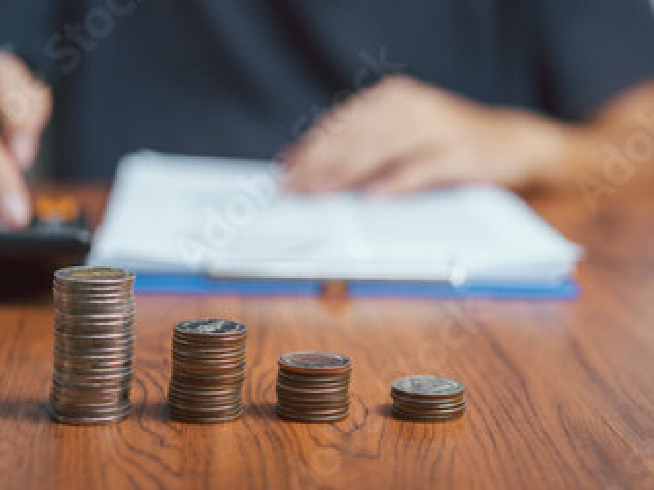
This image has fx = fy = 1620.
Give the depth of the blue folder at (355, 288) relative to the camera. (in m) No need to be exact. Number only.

0.73

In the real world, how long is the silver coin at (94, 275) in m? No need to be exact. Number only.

0.03

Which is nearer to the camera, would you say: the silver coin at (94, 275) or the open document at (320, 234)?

silver coin

